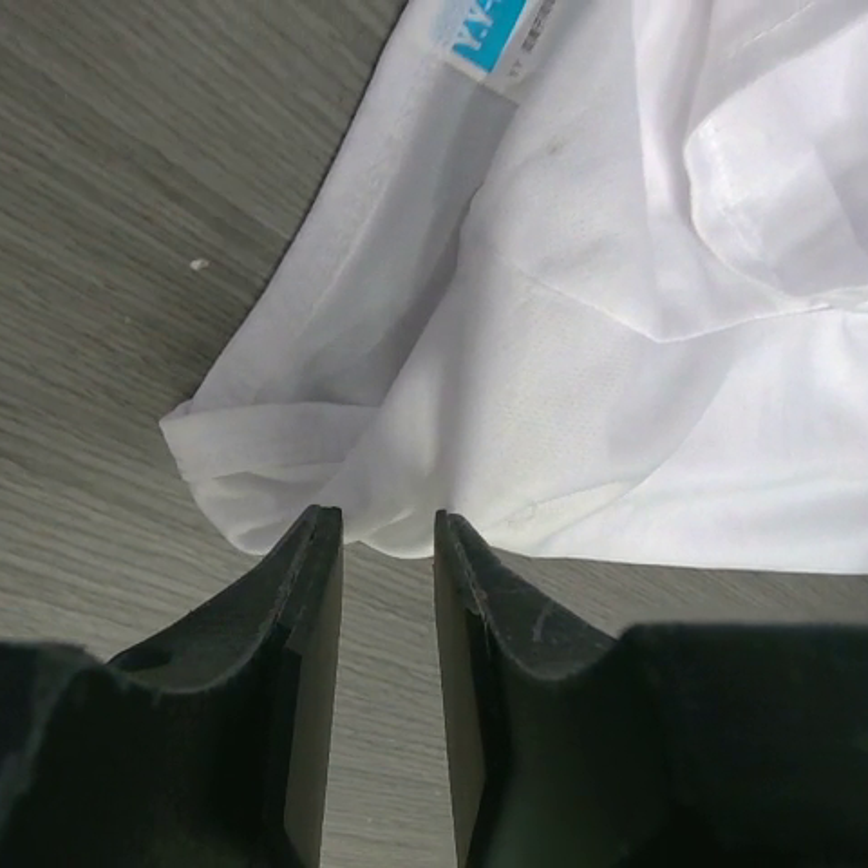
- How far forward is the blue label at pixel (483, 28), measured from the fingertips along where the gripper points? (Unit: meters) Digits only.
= 0.079
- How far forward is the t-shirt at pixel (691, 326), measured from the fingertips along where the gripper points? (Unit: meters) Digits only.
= 0.065
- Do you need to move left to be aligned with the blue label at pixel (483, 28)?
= Nope.
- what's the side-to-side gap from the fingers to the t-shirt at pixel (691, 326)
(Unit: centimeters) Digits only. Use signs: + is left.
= -8.3
